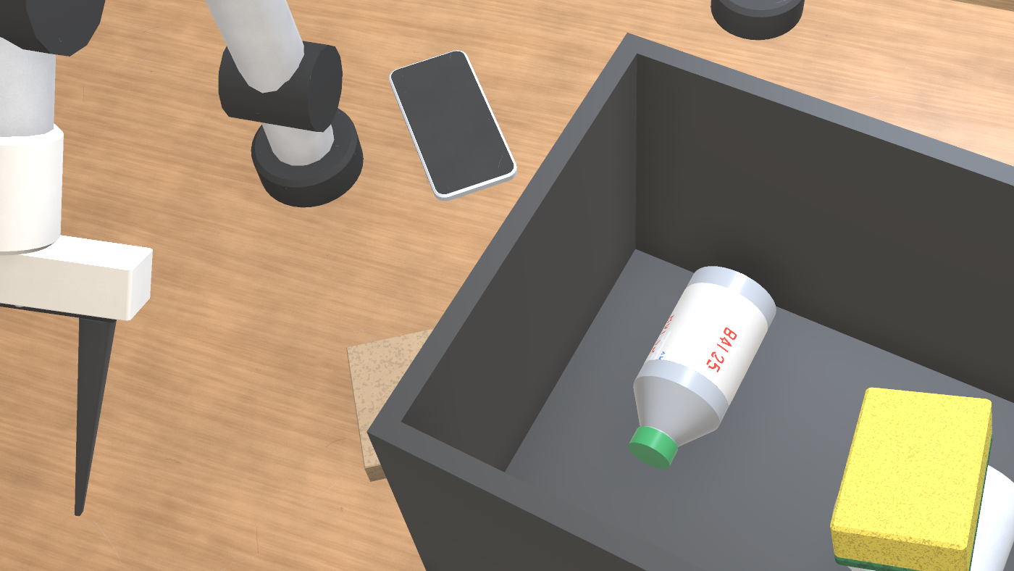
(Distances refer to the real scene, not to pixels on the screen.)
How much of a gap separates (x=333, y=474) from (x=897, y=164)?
427mm

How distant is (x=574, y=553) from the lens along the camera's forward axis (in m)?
0.620

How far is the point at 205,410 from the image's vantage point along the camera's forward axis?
2.943ft

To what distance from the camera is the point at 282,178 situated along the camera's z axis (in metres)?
0.958

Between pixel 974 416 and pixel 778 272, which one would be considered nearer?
pixel 974 416

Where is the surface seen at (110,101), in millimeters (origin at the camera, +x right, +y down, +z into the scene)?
(-340, -158, 1061)

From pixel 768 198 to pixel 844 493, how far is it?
0.671 feet

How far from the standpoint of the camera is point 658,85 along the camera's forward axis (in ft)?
2.510

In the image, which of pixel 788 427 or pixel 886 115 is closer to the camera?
pixel 788 427

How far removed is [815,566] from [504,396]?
22.9 cm

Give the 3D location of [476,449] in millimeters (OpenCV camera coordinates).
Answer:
(-19, 102, 770)

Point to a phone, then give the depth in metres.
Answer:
(452, 125), 1.005 metres

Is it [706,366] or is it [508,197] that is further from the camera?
[508,197]

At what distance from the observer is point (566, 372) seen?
885mm

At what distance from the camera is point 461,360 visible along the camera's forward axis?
0.682 m

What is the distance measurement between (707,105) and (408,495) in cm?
29.5

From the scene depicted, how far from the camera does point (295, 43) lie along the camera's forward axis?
2.843 ft

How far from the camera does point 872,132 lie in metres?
0.705
